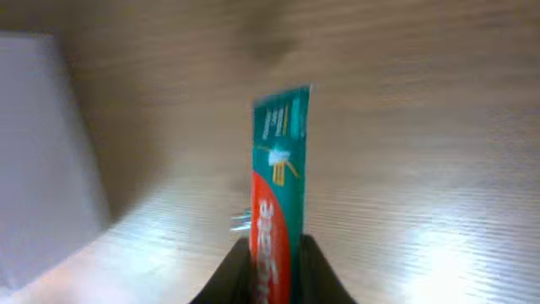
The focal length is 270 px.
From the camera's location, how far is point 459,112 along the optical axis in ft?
0.501

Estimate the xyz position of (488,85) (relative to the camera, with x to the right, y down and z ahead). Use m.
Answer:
(0.118, -0.035, 0.145)

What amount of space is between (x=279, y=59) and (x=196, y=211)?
14.9cm

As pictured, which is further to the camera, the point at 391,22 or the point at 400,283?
the point at 400,283

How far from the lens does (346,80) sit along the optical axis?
168mm

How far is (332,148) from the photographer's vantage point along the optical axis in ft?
0.604

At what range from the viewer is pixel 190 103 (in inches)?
8.31

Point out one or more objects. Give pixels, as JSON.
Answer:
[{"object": "toothpaste tube", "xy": [280, 169]}]

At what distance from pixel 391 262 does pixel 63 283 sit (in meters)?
0.417

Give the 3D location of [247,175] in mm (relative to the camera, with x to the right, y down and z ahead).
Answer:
(-15, 19, 213)

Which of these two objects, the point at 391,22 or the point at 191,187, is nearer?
the point at 391,22

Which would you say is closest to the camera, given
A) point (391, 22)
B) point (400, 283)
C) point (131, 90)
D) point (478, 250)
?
point (391, 22)

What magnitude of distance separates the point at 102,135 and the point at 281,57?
7.35 inches

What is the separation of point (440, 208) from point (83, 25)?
0.988 feet

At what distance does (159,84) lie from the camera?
0.216 m

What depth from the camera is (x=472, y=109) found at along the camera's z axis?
0.150 meters

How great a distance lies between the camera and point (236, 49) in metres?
0.186

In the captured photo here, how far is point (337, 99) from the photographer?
0.173 metres
